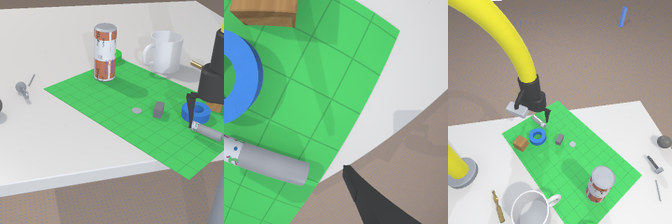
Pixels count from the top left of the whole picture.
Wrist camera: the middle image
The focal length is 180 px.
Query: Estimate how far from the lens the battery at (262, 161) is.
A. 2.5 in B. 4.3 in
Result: B. 4.3 in
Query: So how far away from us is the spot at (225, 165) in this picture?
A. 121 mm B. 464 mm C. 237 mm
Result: A. 121 mm
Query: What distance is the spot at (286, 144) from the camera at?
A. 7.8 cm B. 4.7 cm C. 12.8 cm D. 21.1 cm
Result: C. 12.8 cm
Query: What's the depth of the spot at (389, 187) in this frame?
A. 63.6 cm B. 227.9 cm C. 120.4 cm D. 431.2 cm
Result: C. 120.4 cm
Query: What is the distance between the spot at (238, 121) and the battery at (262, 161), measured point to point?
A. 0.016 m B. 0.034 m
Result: B. 0.034 m
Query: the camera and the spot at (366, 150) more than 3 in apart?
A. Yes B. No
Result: A. Yes
